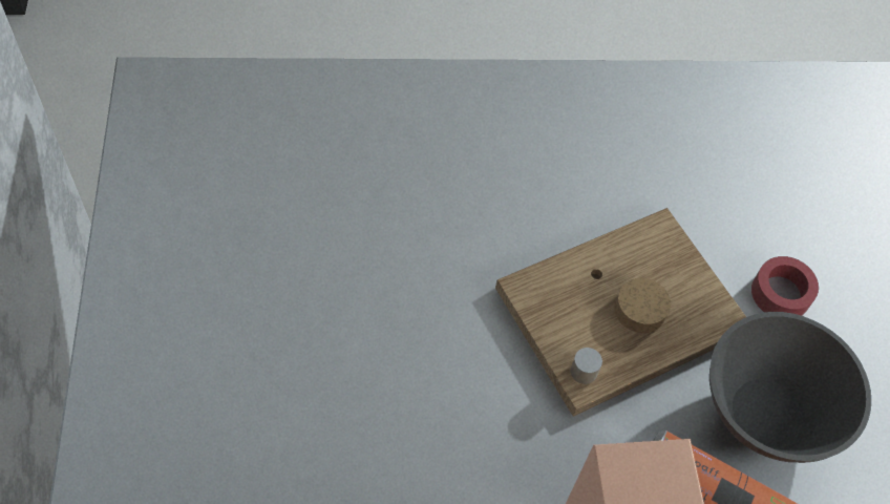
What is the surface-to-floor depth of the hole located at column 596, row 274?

0.3 inches

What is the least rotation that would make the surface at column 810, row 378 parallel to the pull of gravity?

33°

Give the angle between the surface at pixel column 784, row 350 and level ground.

60°

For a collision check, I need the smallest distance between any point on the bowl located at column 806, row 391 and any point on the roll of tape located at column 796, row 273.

1.5 inches

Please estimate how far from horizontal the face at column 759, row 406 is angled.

0°

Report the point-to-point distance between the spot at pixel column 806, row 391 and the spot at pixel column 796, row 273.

4.1 inches

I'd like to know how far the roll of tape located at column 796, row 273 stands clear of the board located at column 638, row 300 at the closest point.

0.8 inches

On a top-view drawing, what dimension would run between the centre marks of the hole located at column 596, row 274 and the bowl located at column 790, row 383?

6.5 inches

